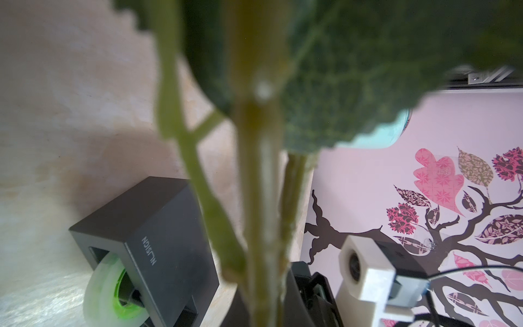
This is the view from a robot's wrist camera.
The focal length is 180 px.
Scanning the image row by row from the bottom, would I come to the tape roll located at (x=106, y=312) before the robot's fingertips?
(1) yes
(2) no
1
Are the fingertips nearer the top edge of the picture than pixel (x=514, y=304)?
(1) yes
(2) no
1
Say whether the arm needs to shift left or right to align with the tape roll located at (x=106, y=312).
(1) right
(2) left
2
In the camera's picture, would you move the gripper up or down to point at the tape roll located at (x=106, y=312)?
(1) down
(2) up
1
